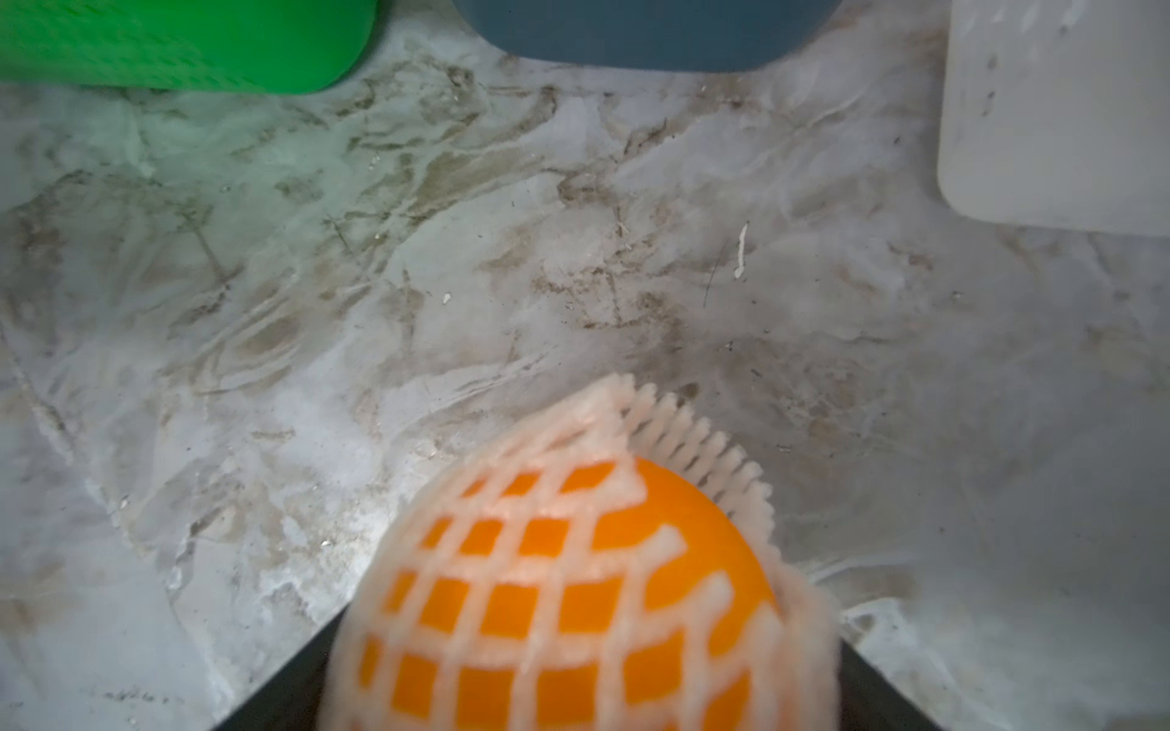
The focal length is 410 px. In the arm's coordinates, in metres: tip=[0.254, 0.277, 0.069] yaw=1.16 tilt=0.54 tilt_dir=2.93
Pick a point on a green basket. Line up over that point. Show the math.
Green basket: pixel (282, 47)
Where the gripper would land: (596, 523)
Error right in the image ~ -0.101 m
Error up in the image ~ 0.149 m
Image right, in the arm's axes = (cos(yaw), sin(yaw)) = (cos(1.16), sin(1.16)) = (0.399, 0.917)
Image up, in the arm's axes = (-sin(yaw), cos(yaw)) = (-0.917, 0.399)
Move = error right * image right + error up * image up = -0.101 * (0.399, 0.917) + 0.149 * (-0.917, 0.399) = (-0.177, -0.033) m
New position = tip + move = (0.254, 0.277) + (-0.177, -0.033) = (0.077, 0.244) m
Distance to move = sqrt((-0.177)**2 + (-0.033)**2) = 0.180 m
Lined up to begin with (within 0.02 m)? 0.180 >= 0.02, so no
